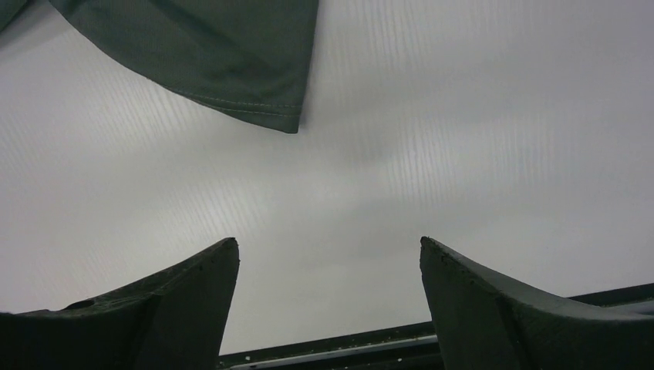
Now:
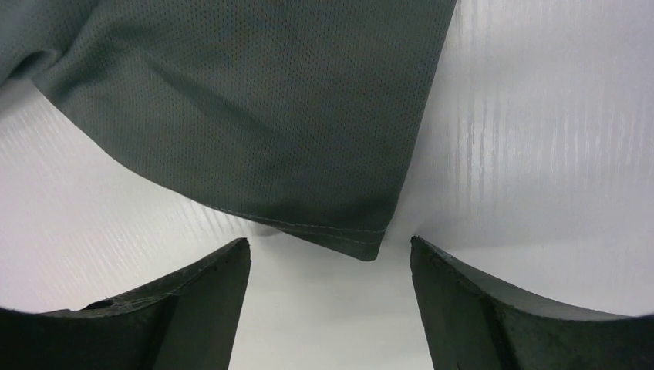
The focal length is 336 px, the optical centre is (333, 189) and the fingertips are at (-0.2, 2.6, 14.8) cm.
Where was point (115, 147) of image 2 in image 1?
[109, 46]
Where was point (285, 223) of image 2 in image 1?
[229, 102]
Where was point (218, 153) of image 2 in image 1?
[182, 48]
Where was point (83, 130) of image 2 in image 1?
[86, 36]
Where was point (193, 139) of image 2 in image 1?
[166, 39]
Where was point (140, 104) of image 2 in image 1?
[128, 14]
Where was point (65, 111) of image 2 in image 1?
[73, 21]
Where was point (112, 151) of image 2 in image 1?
[106, 49]
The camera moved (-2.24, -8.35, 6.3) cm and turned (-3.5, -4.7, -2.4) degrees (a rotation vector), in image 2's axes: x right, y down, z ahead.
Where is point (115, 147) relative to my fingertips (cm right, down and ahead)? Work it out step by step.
Same point in image 1: (109, 46)
Lens distortion: small
Corrected for the turn = (109, 46) rotated by (3.5, 4.7, 2.4) degrees = (148, 20)
Shift in y = 20 - 147 = -127 px
Pixels from centre = 20 - 189 = -169 px
Depth = (focal length * move down - pixels from centre * move ahead) / shift = (336 * (-8.35) - (-169) * 6.3) / (-127) = (-2805.6 - (-1064.7)) / (-127) = -1740.9 / (-127) = 13.7 cm
Right of the camera ~ -9.0 cm
Down from the camera ~ -1.8 cm
From the fingertips = (right, down, depth) - fingertips = (-9.0, -1.8, 13.7) - (-0.2, 2.6, 14.8) = (-8.8, -4.4, -1.1) cm
Between the fingers? no
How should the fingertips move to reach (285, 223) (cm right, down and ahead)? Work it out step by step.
Same point in image 1: (229, 102)
Lens distortion: small
Corrected for the turn = (229, 102) rotated by (3.5, 4.7, 2.4) degrees = (261, 78)
Shift in y = 78 - 223 = -145 px
Pixels from centre = 78 - 189 = -111 px
Depth = (focal length * move down - pixels from centre * move ahead) / shift = (336 * (-8.35) - (-111) * 6.3) / (-145) = (-2805.6 - (-699.3)) / (-145) = -2106.3 / (-145) = 14.5 cm
Right of the camera = (x - centre x) * depth / focal length = (285 - 333) * 14.5 / 336 = -2.1 cm
Down from the camera = (y - centre y) * depth / focal length = (223 - 189) * 14.5 / 336 = 1.5 cm
From the fingertips = (right, down, depth) - fingertips = (-2.1, 1.5, 14.5) - (-0.2, 2.6, 14.8) = (-1.9, -1.1, -0.3) cm
Between the fingers? maybe
